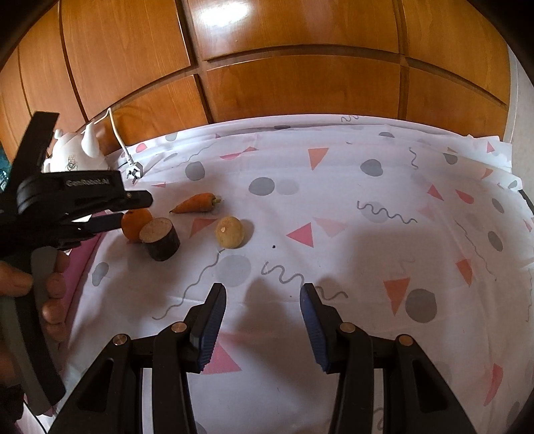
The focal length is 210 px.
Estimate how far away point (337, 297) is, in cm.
13.5
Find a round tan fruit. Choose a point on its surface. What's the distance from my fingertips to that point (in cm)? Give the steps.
Where the fingertips would meet: at (264, 289), depth ≈ 12.9 cm
Round tan fruit: at (230, 232), depth ≈ 17.3 cm
Ahead = object depth − fingertip depth = 17.3 − 12.9 = 4.4 cm
Right of the fingertips ≈ -2.8 cm
Down from the fingertips ≈ -3.7 cm
Total distance = √(ahead² + right² + down²) = √(4.4² + (-2.8)² + (-3.7)²) = 6.4 cm
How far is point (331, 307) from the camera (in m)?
0.092
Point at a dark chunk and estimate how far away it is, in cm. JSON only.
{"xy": [160, 239], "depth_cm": 16.9}
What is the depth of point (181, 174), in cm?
27.2
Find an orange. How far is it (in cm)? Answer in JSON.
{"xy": [135, 224], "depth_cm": 18.7}
